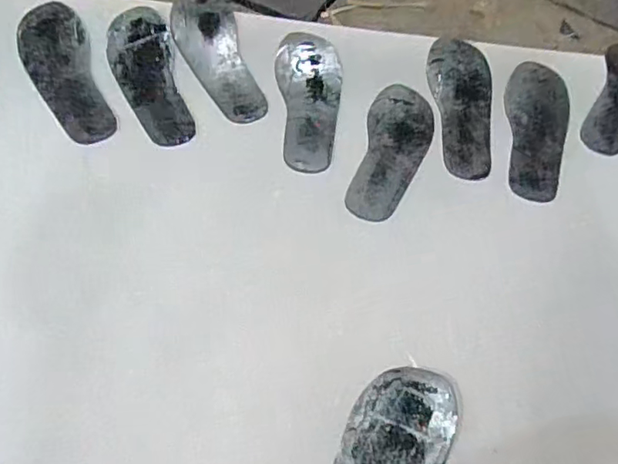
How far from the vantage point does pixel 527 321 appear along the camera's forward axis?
602mm

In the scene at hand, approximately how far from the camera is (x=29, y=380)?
540 mm

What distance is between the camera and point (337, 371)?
1.789 ft

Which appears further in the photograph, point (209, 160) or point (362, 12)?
point (362, 12)

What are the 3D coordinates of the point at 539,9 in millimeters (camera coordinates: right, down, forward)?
(384, -370, 937)

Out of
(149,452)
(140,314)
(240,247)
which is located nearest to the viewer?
(149,452)

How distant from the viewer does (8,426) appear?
52.1 cm

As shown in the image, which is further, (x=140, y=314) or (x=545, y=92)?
(x=545, y=92)

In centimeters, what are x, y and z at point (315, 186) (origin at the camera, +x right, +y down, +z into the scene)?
(0.8, -5.7, 70.3)

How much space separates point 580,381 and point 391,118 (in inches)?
15.83

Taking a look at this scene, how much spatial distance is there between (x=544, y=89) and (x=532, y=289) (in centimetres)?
32.4

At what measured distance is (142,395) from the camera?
21.23 inches

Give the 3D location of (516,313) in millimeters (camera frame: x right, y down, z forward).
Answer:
(223, 87, 604)

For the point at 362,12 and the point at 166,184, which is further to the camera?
the point at 362,12

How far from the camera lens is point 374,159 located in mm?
738

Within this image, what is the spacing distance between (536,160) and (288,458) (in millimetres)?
509

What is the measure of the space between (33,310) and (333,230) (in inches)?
13.03

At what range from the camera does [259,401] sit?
1.752 ft

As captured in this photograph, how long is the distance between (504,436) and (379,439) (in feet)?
0.396

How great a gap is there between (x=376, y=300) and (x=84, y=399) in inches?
12.03

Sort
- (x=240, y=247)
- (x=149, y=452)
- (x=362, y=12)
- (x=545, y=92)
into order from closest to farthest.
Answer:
(x=149, y=452) → (x=240, y=247) → (x=545, y=92) → (x=362, y=12)

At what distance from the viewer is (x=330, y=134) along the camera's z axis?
2.459 feet

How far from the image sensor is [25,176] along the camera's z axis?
2.164ft
